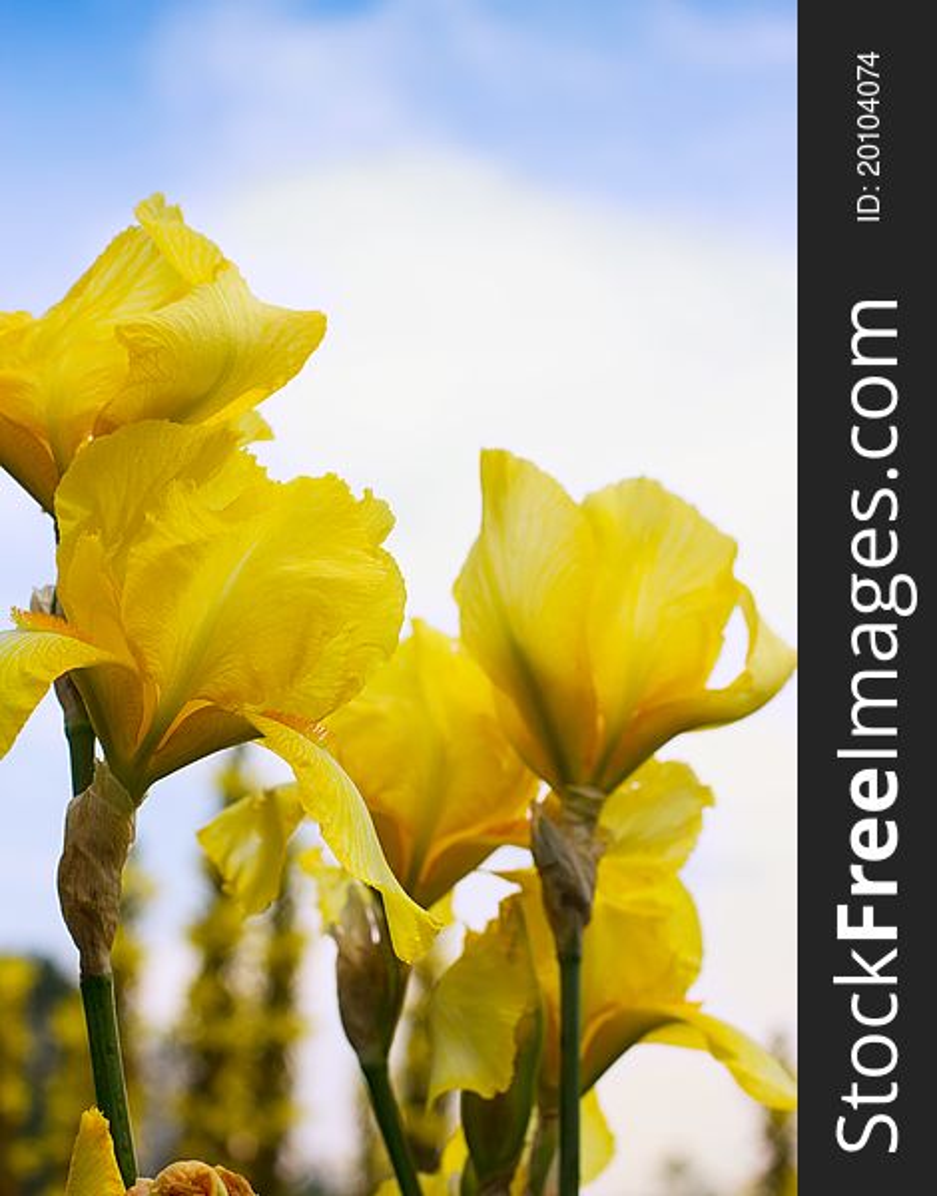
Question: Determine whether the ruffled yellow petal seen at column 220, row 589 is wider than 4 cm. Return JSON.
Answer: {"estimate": true}

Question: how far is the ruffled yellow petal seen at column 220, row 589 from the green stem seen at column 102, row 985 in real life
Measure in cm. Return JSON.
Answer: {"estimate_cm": 9.7}

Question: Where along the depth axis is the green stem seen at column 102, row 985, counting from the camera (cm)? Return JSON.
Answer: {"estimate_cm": 61.7}

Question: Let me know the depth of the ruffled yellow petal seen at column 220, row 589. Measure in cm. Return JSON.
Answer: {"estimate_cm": 64.6}

